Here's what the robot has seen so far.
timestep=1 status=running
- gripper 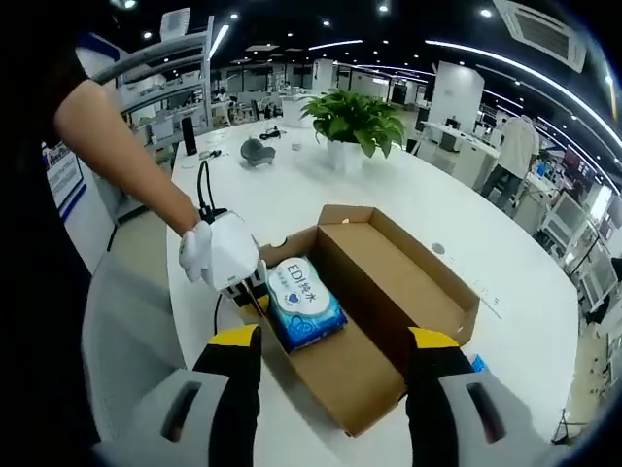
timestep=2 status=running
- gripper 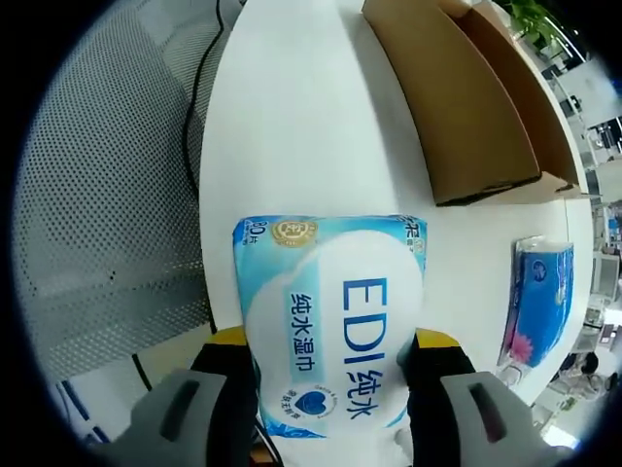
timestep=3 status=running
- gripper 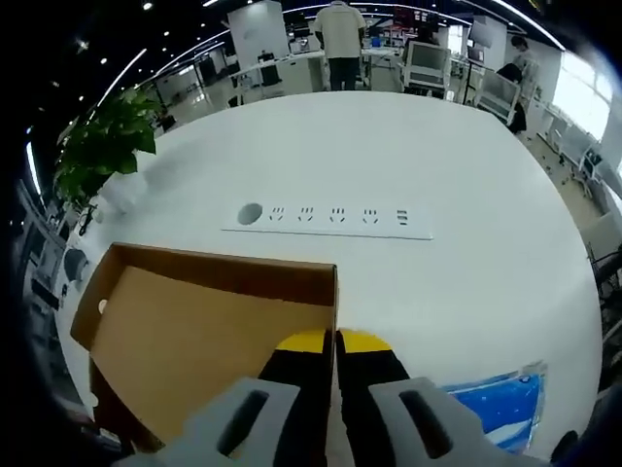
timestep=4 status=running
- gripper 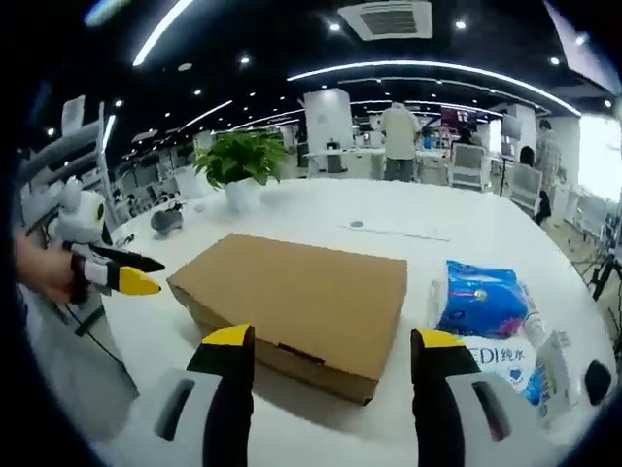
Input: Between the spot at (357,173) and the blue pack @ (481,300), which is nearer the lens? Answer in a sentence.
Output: Comparing how far the blue pack @ (481,300) and the spot at (357,173) are from the camera, the nearer is the blue pack @ (481,300).
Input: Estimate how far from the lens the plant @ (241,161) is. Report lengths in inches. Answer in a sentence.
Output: The range from the camera to the plant @ (241,161) is 24.7 inches.
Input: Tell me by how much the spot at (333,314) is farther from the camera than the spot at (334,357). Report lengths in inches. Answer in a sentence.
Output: The depth gap between the spot at (334,357) and the farther spot at (333,314) is 1.5 inches.
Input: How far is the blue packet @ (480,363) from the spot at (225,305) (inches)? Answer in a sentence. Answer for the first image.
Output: In the real scene, the blue packet @ (480,363) and the spot at (225,305) are separated by 17.2 inches, point to point.
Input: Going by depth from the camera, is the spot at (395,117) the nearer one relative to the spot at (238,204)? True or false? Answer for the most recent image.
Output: False.
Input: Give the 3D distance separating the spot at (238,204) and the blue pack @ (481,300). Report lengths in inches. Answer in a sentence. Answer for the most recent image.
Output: The vector from the spot at (238,204) to the blue pack @ (481,300) has a length of 30.5 inches.
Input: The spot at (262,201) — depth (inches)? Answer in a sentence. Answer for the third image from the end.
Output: Measured from the camera, the spot at (262,201) is 5.0 inches away.
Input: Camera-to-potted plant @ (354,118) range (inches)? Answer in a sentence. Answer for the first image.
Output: Measured from the camera, the potted plant @ (354,118) is 22.6 inches away.
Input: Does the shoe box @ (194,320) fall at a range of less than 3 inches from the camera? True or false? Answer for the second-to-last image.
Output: False.
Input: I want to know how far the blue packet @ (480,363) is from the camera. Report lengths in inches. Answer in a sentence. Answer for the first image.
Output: The camera is separated from the blue packet @ (480,363) by 7.9 inches.
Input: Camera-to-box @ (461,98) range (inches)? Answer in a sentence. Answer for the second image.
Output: The range from the camera to the box @ (461,98) is 3.2 inches.
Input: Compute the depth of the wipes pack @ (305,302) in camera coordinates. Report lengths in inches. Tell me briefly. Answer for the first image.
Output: The depth of the wipes pack @ (305,302) is 10.9 inches.
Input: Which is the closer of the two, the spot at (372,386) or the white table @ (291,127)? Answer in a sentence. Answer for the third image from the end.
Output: Between the spot at (372,386) and the white table @ (291,127), the one more in the foreground is the spot at (372,386).
